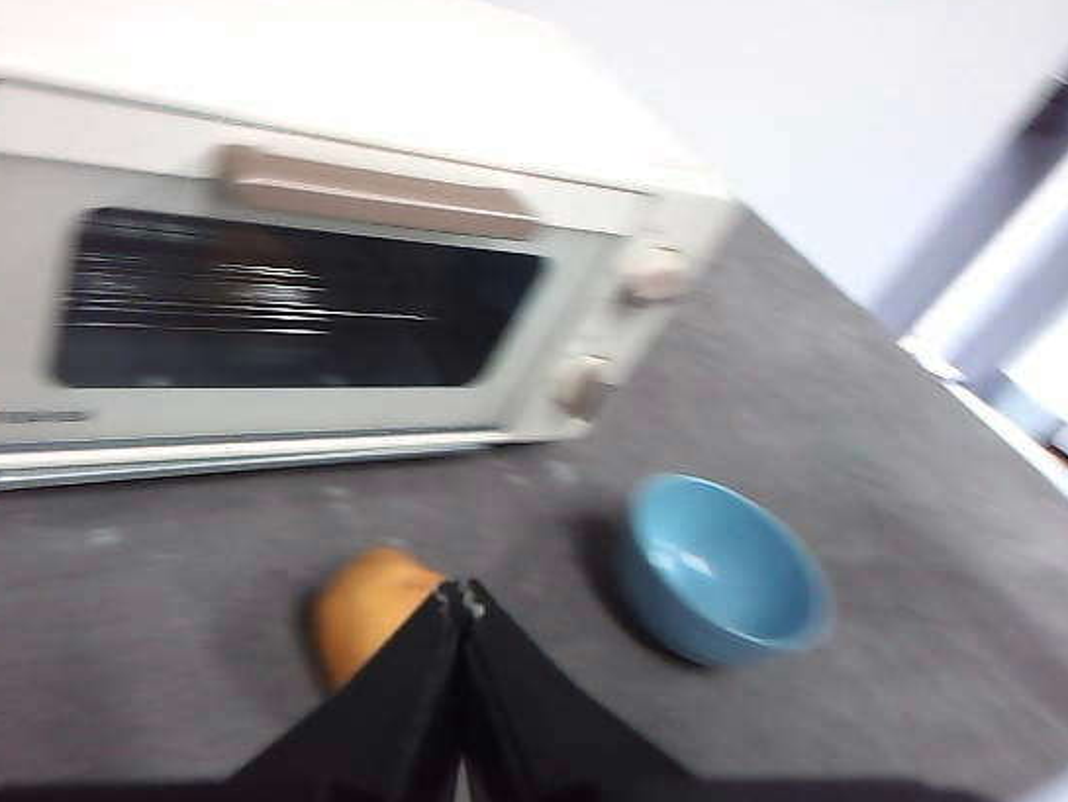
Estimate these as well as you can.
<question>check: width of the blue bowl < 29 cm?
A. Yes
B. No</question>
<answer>A</answer>
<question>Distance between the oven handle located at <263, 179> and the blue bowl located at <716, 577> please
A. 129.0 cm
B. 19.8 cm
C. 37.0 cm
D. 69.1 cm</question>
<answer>C</answer>
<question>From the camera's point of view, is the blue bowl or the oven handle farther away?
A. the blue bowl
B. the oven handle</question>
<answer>A</answer>
